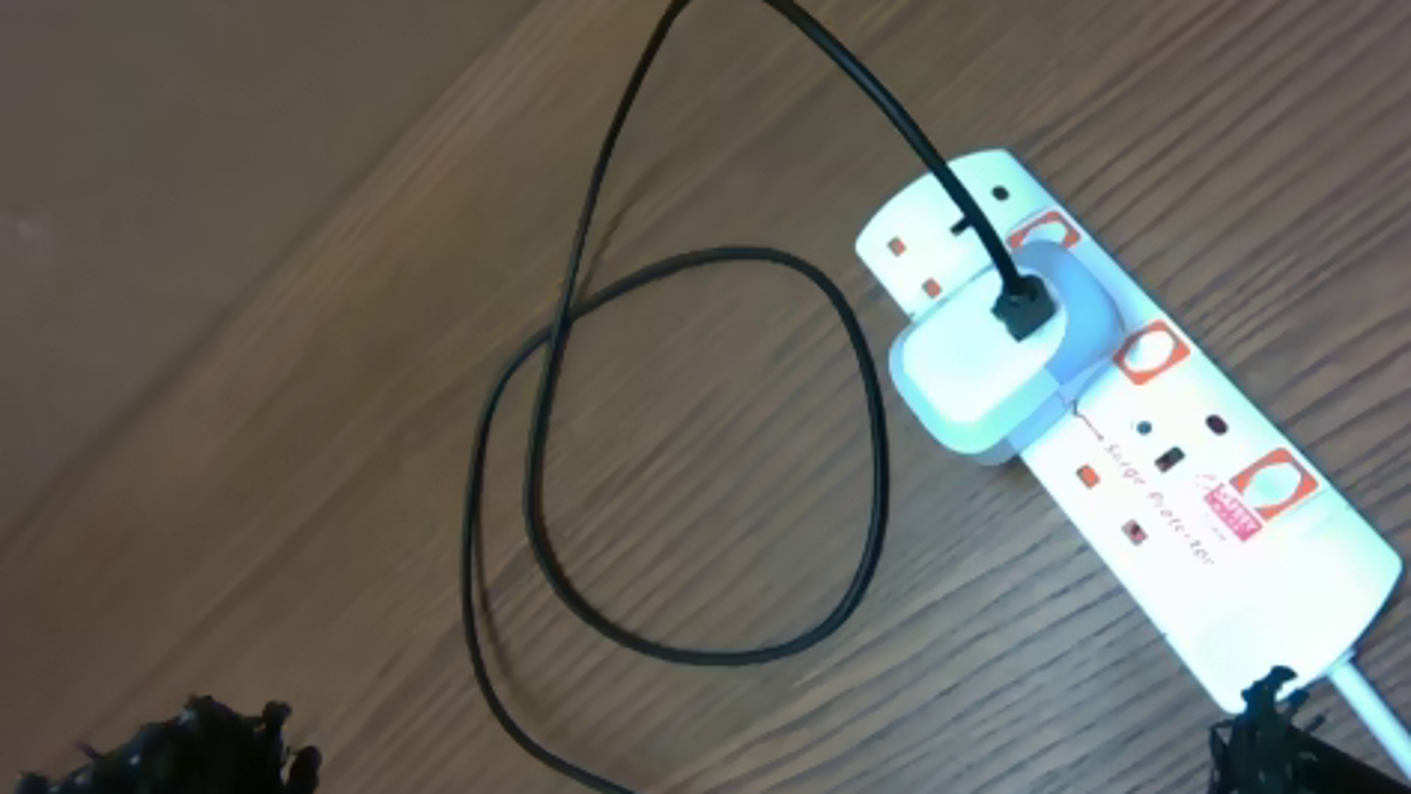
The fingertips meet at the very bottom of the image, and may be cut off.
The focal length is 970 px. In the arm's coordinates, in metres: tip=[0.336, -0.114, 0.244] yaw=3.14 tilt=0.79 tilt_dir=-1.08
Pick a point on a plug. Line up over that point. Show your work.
Plug: at (988, 368)
Going straight down, the gripper lands at: (1095, 684)
Offset right in the picture ~ -0.017 m
Offset up in the picture ~ 0.095 m
Picture right, in the arm's axes = (cos(yaw), sin(yaw)) = (cos(3.14), sin(3.14)) = (-1.000, 0.002)
Picture up, in the arm's axes = (-sin(yaw), cos(yaw)) = (-0.002, -1.000)
Move = offset right * picture right + offset up * picture up = -0.017 * (-1.000, 0.002) + 0.095 * (-0.002, -1.000) = (0.017, -0.095) m
New position = tip + move = (0.336, -0.114) + (0.017, -0.095) = (0.353, -0.209) m
Distance to move = sqrt(0.017**2 + (-0.095)**2) = 0.097 m
Lined up before moving (within 0.02 m)? 0.097 >= 0.02, so no
